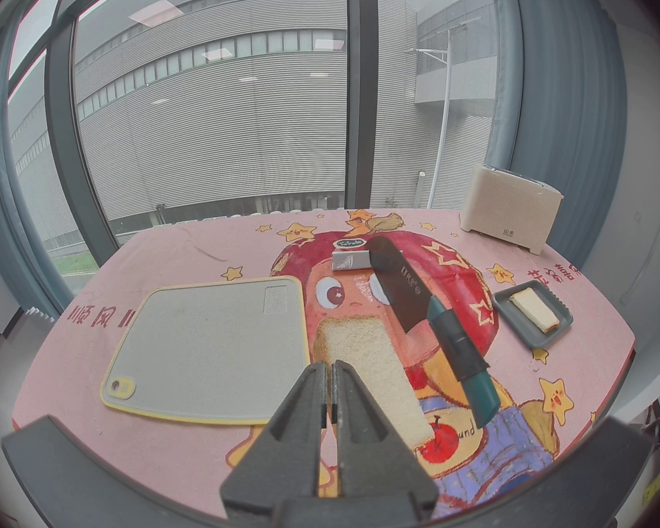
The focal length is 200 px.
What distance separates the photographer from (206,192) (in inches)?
31.99

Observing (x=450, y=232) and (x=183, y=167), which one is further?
(x=183, y=167)

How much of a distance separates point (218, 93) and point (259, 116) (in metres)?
0.19

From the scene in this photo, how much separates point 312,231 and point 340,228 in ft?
0.21

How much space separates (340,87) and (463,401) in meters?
0.95

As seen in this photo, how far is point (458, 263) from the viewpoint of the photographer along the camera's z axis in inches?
13.83

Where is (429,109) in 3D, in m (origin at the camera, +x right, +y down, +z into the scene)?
(0.422, -0.644, 0.682)

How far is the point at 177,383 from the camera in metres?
0.17

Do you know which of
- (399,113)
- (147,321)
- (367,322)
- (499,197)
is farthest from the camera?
(399,113)

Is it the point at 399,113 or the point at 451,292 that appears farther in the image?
the point at 399,113

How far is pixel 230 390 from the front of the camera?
16.9 centimetres

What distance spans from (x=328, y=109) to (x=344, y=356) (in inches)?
34.45

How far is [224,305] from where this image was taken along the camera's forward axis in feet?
0.86

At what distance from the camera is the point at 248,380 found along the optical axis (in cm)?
18.0

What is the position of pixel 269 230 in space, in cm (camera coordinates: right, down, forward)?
(-13.5, -7.6, 44.5)

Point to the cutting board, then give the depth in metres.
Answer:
(210, 350), 0.203 metres

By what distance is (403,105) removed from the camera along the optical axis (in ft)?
2.19

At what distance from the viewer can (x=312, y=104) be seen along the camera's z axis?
66.6cm
